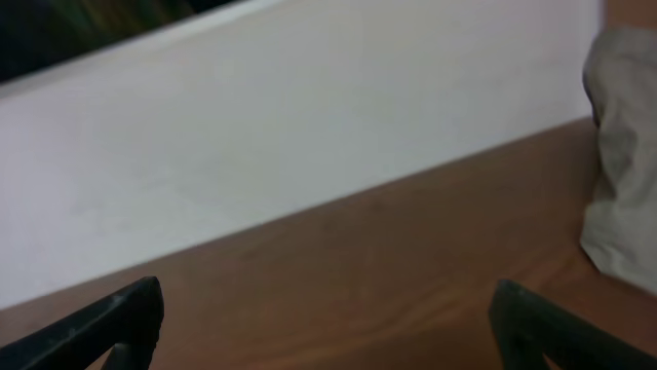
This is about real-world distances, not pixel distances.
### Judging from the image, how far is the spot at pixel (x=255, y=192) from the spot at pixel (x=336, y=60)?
Looks like 27.7 cm.

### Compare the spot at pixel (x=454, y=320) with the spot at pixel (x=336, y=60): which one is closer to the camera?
Closer: the spot at pixel (x=454, y=320)

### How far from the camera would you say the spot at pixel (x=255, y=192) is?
Close to 62.4 cm.

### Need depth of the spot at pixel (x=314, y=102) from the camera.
57.3 cm from the camera.

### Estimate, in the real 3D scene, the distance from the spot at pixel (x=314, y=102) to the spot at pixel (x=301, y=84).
It comes to 3.7 cm.

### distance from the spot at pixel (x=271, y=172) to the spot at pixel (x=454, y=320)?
Looks like 39.8 cm.

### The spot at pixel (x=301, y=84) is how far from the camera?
56.2 cm or so.

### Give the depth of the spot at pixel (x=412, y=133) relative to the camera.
The spot at pixel (x=412, y=133) sits about 60.6 cm away.

